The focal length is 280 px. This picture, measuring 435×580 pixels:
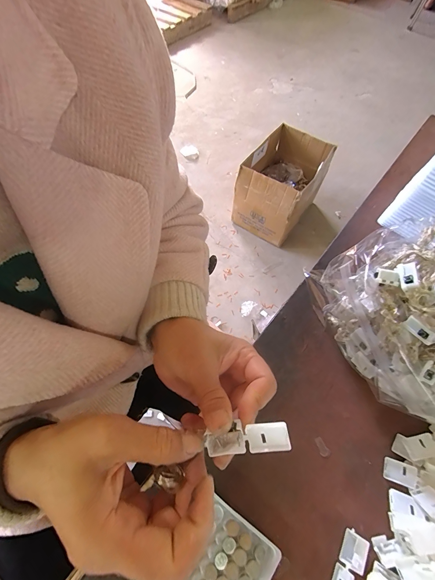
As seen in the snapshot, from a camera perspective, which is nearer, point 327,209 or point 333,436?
point 333,436

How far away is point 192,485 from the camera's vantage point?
0.176m

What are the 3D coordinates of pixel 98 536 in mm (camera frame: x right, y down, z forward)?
(-59, 122, 137)

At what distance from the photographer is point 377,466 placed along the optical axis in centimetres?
28.7

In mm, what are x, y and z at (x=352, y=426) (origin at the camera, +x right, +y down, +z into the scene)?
(147, 149, 304)

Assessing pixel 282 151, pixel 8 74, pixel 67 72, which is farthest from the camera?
pixel 282 151

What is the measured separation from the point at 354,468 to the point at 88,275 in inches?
12.47

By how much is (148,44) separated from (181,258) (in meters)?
0.182

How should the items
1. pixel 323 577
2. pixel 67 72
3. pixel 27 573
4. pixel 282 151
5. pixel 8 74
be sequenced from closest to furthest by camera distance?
1. pixel 8 74
2. pixel 67 72
3. pixel 323 577
4. pixel 27 573
5. pixel 282 151

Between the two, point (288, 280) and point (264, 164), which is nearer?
point (288, 280)

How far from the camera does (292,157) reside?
1309mm

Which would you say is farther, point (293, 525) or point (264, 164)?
point (264, 164)

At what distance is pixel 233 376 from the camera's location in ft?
0.771

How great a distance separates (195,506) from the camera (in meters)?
0.156

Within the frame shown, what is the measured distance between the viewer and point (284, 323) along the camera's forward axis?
35.8cm

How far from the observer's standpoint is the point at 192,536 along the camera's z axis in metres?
0.144

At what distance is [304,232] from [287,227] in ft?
0.808

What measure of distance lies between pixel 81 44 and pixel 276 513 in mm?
404

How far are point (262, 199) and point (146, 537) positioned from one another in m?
1.132

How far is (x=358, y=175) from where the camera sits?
1602mm

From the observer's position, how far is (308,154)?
1.240 meters

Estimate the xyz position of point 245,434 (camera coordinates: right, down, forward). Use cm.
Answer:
(1.9, 9.6, 18.5)

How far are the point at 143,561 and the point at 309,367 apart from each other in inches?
9.66
